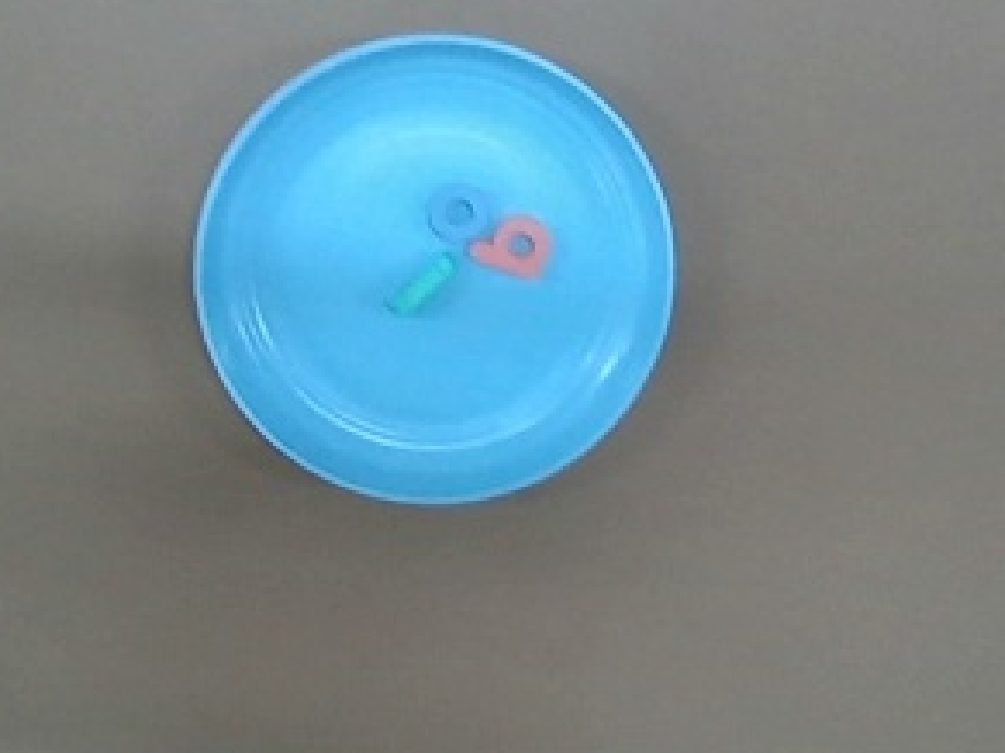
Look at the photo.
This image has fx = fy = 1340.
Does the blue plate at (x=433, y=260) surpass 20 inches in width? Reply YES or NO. NO
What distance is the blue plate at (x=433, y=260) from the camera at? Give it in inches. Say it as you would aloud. Twenty-two inches
